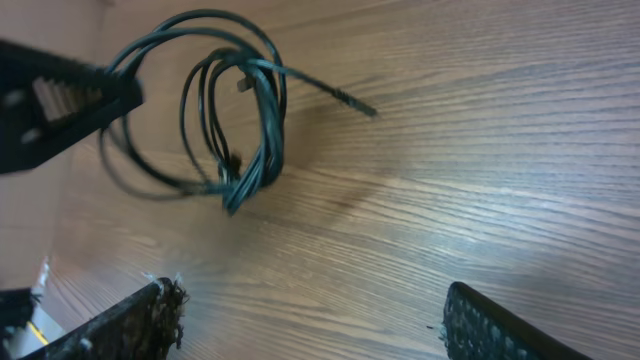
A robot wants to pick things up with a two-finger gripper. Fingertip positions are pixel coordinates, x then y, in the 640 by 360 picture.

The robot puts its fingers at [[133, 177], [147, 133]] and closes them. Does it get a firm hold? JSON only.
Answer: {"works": true}

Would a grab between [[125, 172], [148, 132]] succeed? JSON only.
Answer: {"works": true}

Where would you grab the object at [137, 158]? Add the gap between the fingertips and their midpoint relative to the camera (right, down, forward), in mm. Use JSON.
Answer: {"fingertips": [[140, 185], [149, 133]], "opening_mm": 86, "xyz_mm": [-283, -32, 532]}

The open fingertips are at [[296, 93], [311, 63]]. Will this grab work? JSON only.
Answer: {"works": false, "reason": "off_balance"}

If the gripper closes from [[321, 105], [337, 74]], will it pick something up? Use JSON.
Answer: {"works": true}

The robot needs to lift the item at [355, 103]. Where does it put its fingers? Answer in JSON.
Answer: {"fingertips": [[325, 100], [336, 80]]}

